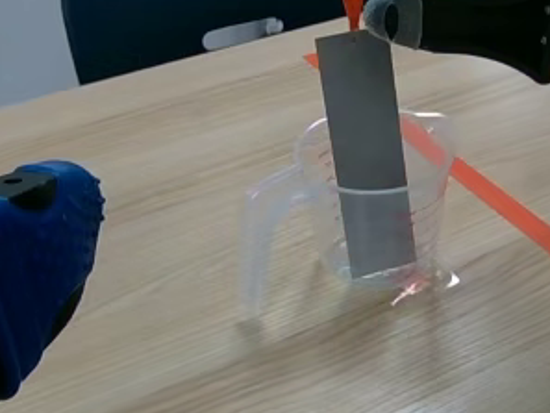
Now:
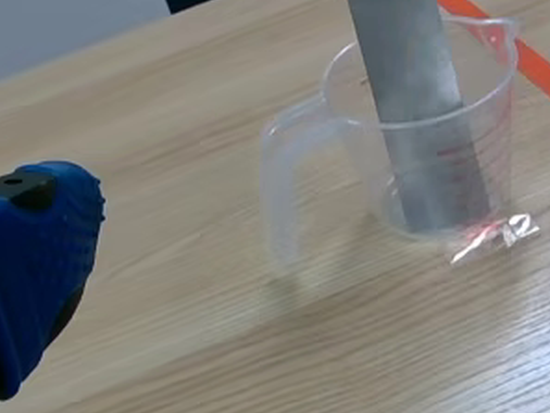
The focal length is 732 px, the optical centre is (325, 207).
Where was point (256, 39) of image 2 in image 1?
[185, 113]
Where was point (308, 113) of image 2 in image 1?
[286, 179]
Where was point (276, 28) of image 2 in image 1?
[203, 104]
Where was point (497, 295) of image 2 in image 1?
[434, 334]
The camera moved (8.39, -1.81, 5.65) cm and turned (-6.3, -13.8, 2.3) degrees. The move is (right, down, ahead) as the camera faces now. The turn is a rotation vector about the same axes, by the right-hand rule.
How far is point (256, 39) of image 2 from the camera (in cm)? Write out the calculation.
Match in image 1: (185, 113)
Lens distortion: small
Without the rotation = (185, 113) rotated by (6.3, 13.8, -2.3) degrees = (357, 34)
Parallax in x = 357 − 256 = 101 px
Pixels from centre = 357 − 325 = 32 px
Depth = (focal length × move right − pixels from centre × move ahead) / parallax = (732 × 8.39 − 32 × 5.65) / 101 = (6141.48 − 180.8) / 101 = 5960.68 / 101 = 59.0 cm
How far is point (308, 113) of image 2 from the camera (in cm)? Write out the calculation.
Match in image 1: (286, 179)
Lens distortion: small
Without the rotation = (286, 179) rotated by (6.3, 13.8, -2.3) degrees = (462, 94)
Parallax in x = 462 − 308 = 154 px
Pixels from centre = 462 − 325 = 137 px
Depth = (focal length × move right − pixels from centre × move ahead) / parallax = (732 × 8.39 − 137 × 5.65) / 154 = (6141.48 − 774.05) / 154 = 5367.43 / 154 = 34.9 cm
